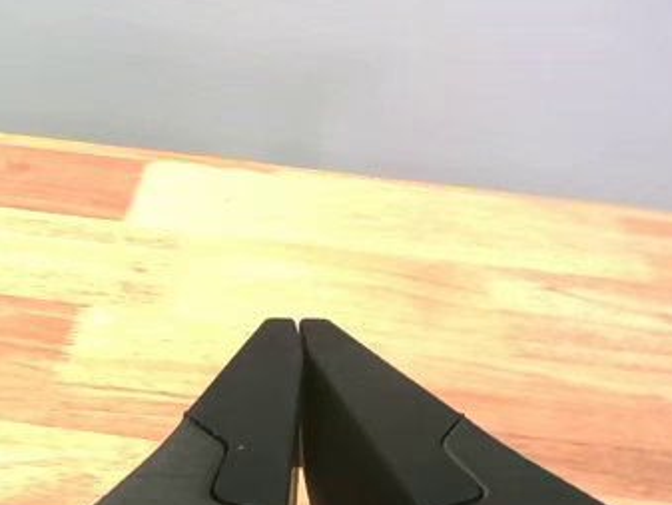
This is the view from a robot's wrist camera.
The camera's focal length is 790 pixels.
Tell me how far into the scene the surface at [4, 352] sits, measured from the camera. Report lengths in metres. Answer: 0.323
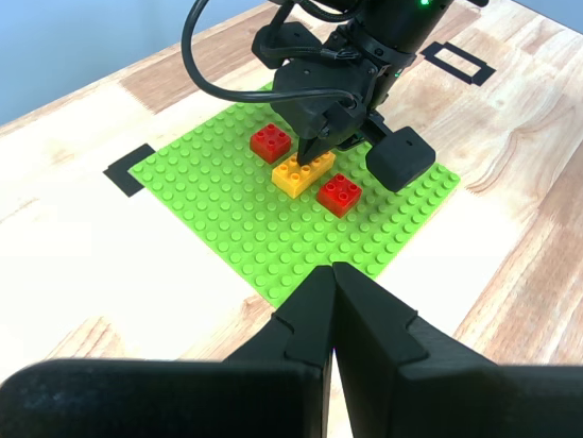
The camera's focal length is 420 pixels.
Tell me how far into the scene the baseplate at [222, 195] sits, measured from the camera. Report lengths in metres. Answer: 0.420
